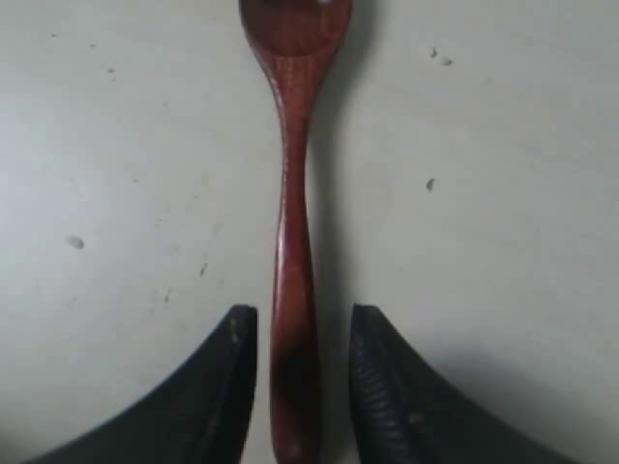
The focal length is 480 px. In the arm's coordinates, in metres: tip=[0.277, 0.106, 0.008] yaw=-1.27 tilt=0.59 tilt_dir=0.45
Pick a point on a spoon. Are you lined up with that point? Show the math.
Spoon: pixel (295, 36)
Where the gripper would land: (310, 336)
Error right in the picture ≈ -0.007 m
Error up in the picture ≈ 0.101 m
Picture right, in the arm's axes = (cos(yaw), sin(yaw)) = (cos(-1.27), sin(-1.27)) = (0.296, -0.955)
Picture up, in the arm's axes = (-sin(yaw), cos(yaw)) = (0.955, 0.296)
Move = error right × picture right + error up × picture up = -0.007 × (0.296, -0.955) + 0.101 × (0.955, 0.296) = (0.094, 0.037) m
Target = tip + move = (0.277, 0.106) + (0.094, 0.037) = (0.371, 0.143) m
Length of the move = √(0.094² + 0.037²) = 0.101 m
Lined up (within 0.02 m)? 0.101 ≥ 0.02, so no
